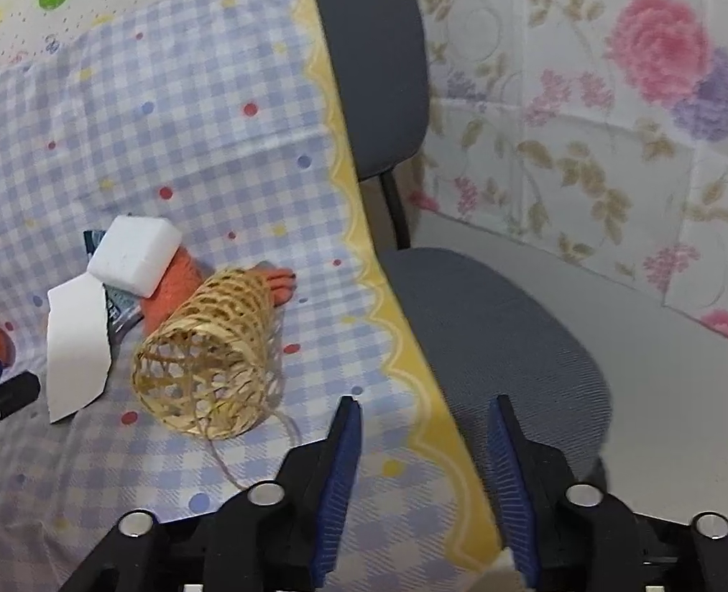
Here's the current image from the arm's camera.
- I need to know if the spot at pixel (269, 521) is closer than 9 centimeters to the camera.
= Yes
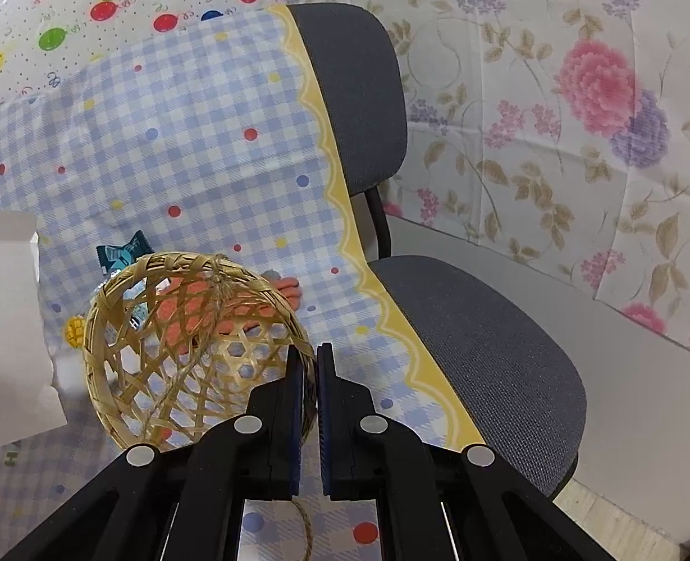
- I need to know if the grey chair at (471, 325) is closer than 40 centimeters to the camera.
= Yes
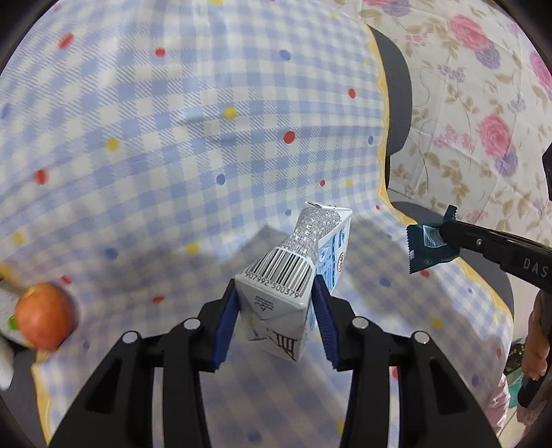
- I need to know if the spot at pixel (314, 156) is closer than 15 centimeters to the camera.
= No
